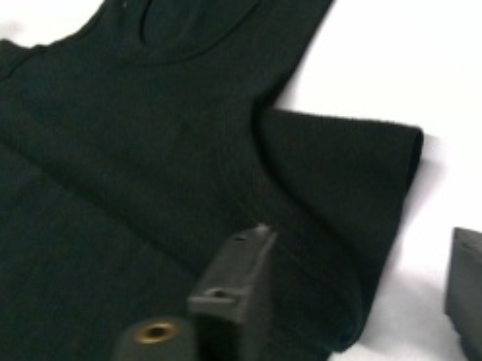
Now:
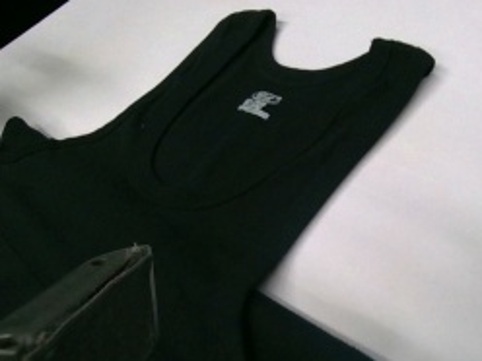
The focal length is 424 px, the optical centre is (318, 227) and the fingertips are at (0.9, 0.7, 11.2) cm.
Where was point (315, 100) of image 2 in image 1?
out of view
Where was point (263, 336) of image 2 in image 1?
[279, 143]
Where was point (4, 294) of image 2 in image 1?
[27, 199]
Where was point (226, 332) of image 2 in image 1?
[238, 151]
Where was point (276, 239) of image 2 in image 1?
[280, 50]
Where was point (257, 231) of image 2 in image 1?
[258, 50]
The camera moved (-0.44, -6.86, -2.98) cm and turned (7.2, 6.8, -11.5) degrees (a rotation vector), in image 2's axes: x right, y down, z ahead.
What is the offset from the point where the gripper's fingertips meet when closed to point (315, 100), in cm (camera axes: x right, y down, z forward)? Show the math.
In image 1: out of view, so can't triangulate
Estimated depth ≈ 28.8 cm
Right of the camera = (x - centre x) · depth / focal length = (315 - 318) · 28.8 / 424 = -0.2 cm
Down from the camera = (y - centre y) · depth / focal length = (100 - 227) · 28.8 / 424 = -8.6 cm
Offset = (right, down, depth) - fingertips = (-0.2, -8.6, 28.8) - (0.9, 0.7, 11.2) = (-1.1, -9.3, 17.6) cm
Would the fingertips close on that exact spot? no
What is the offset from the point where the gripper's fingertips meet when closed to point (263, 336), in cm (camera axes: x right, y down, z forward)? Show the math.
In image 1: (279, 143)
Lens distortion: small
Without the rotation = (279, 143) rotated by (-7.2, -6.8, 11.5) degrees = (241, 185)
Disparity in y = 185 - 336 = -151 px
Pixels from centre = 185 - 227 = -42 px
Depth = (focal length · move down - pixels from centre · move ahead) / disparity = (424 · (-6.86) - (-42) · (-2.98)) / (-151) = (-2908.64 - 125.16) / (-151) = -3033.8 / (-151) = 20.1 cm
Right of the camera = (x - centre x) · depth / focal length = (263 - 318) · 20.1 / 424 = -2.6 cm
Down from the camera = (y - centre y) · depth / focal length = (336 - 227) · 20.1 / 424 = 5.2 cm
Offset = (right, down, depth) - fingertips = (-2.6, 5.2, 20.1) - (0.9, 0.7, 11.2) = (-3.5, 4.5, 8.9) cm
Would the fingertips close on that exact spot? no
